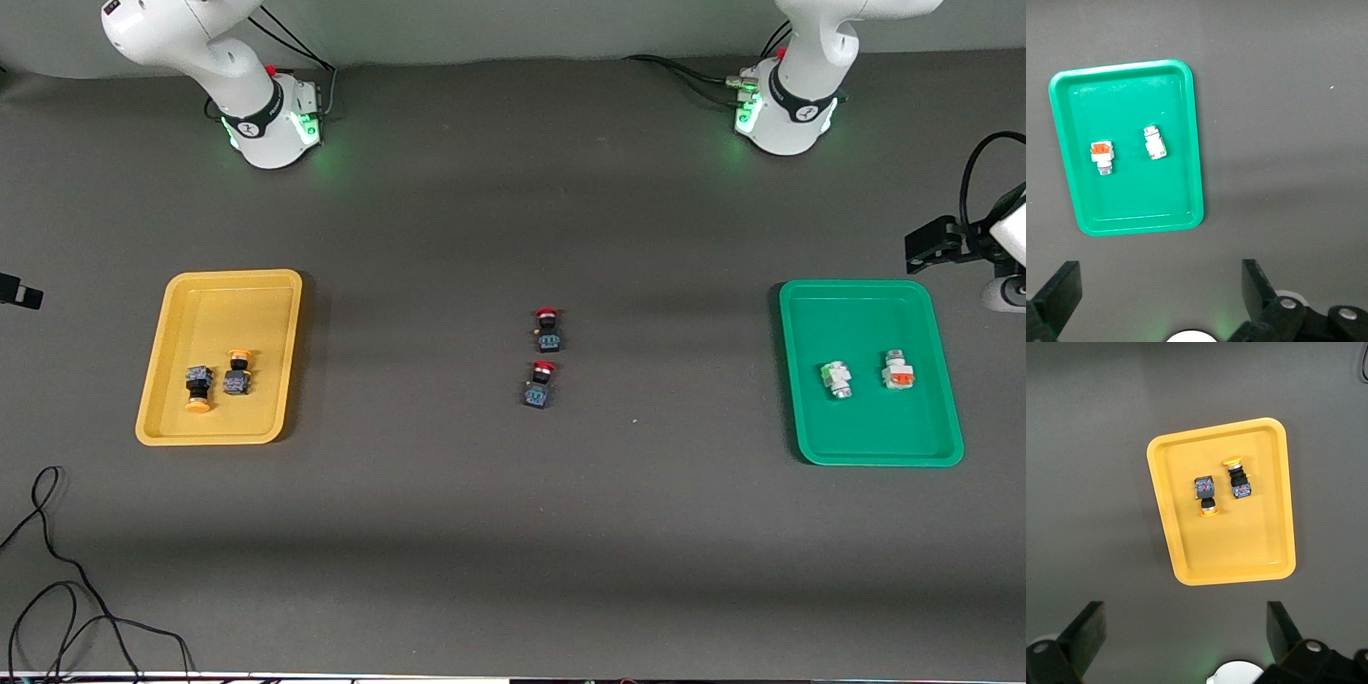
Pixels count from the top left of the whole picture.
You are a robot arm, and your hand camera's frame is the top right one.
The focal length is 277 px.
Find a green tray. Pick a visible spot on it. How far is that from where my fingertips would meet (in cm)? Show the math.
Where the fingertips would meet: at (1162, 278), depth ~ 16.4 cm
Green tray: at (1129, 200), depth ~ 58.5 cm
Ahead = object depth - fingertip depth = 58.5 - 16.4 = 42.1 cm
Right of the fingertips ~ -9.7 cm
Down from the fingertips ~ -0.6 cm
Straight-line distance = sqrt(ahead**2 + right**2 + down**2) = sqrt(42.1**2 + (-9.7)**2 + (-0.6)**2) = 43.2 cm
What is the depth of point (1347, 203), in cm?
58.1
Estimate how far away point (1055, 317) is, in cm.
12.0
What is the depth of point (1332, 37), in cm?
49.3
